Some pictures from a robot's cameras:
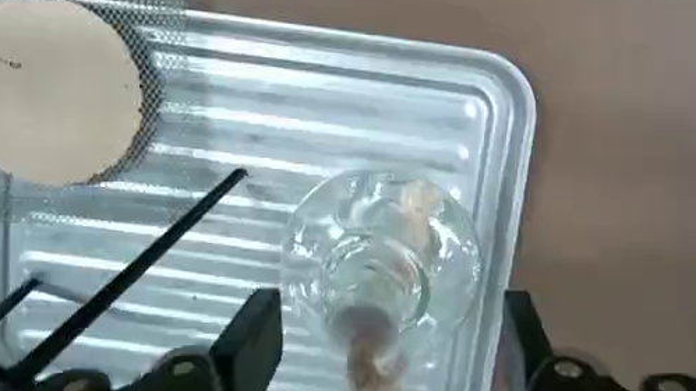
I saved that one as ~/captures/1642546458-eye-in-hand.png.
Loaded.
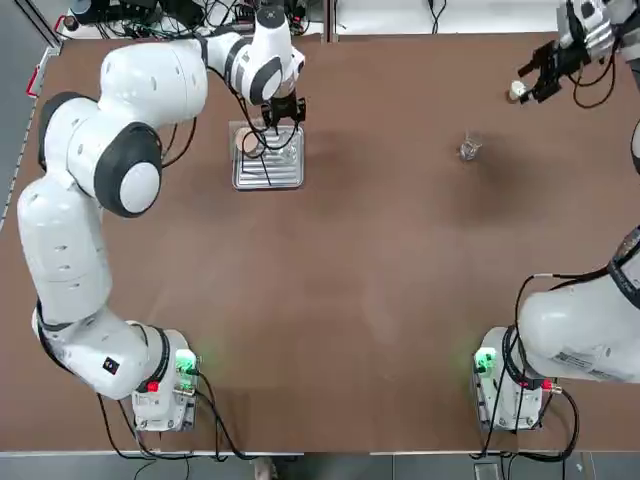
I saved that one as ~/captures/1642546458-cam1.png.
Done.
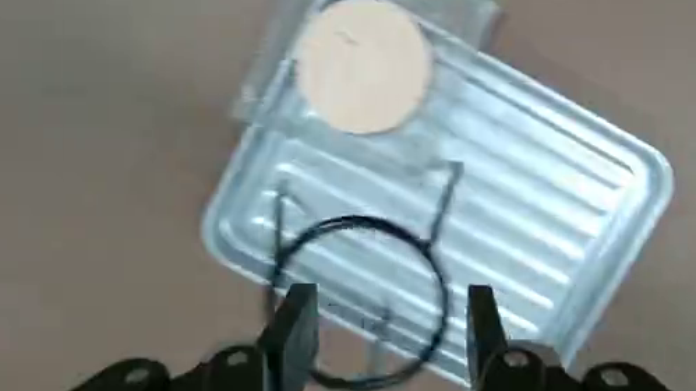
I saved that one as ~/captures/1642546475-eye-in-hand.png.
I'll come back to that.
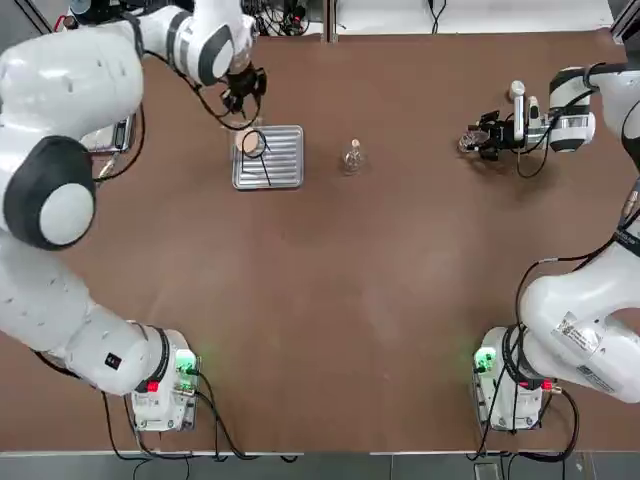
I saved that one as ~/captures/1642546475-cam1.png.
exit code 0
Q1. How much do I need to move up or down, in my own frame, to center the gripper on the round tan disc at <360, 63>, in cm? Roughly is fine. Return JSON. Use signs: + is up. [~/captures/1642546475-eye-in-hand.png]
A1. {"up_cm": 7}

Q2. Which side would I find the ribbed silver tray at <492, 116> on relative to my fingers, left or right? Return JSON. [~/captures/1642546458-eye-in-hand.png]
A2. {"result": "right"}

